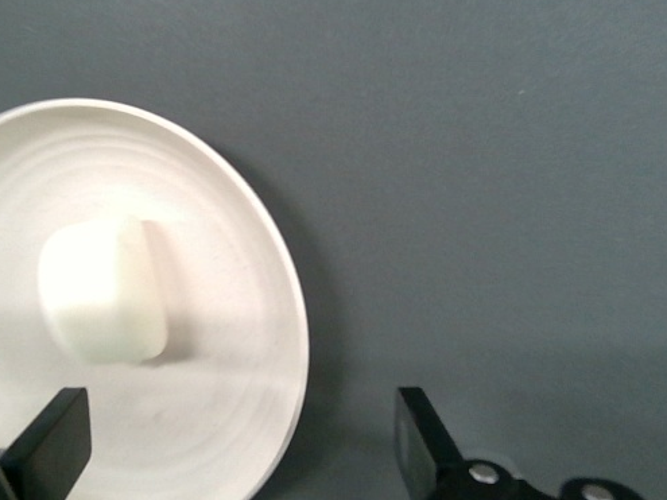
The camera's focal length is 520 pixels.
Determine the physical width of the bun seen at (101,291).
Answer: My estimate is 0.048 metres.
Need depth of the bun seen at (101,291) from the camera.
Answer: Close to 0.204 metres.
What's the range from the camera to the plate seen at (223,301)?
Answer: Roughly 0.231 metres from the viewpoint.
